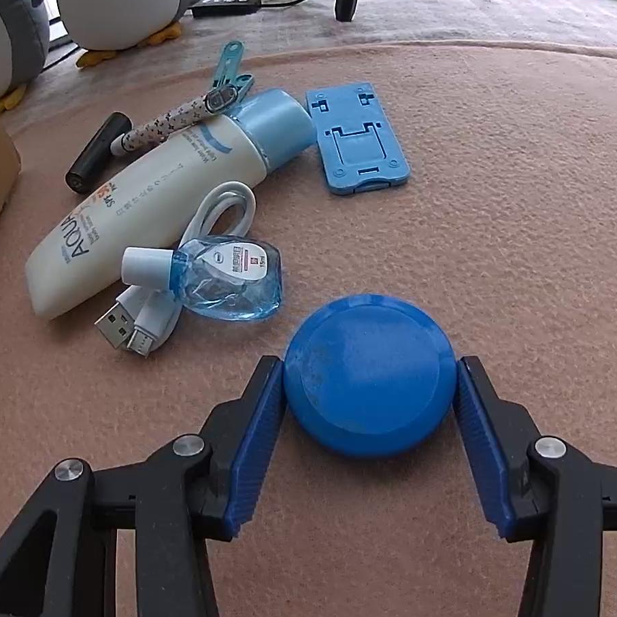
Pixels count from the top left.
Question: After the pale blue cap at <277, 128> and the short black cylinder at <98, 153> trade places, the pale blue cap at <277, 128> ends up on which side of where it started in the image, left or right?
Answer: Left

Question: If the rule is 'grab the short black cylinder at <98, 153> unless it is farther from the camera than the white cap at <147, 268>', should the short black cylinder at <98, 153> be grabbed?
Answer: No

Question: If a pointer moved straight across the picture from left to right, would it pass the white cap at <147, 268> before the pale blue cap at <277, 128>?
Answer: Yes

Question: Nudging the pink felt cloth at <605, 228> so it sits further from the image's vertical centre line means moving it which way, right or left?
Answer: Right

